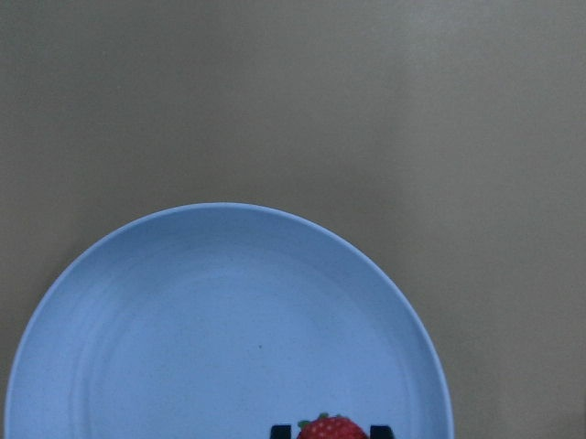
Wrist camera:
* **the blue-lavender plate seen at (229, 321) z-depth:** 9.4 in
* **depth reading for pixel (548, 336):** 9.0 in
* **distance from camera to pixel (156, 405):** 9.3 in
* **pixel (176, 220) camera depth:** 8.8 in
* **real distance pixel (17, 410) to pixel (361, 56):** 10.4 in
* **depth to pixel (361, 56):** 9.6 in
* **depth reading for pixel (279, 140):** 9.6 in
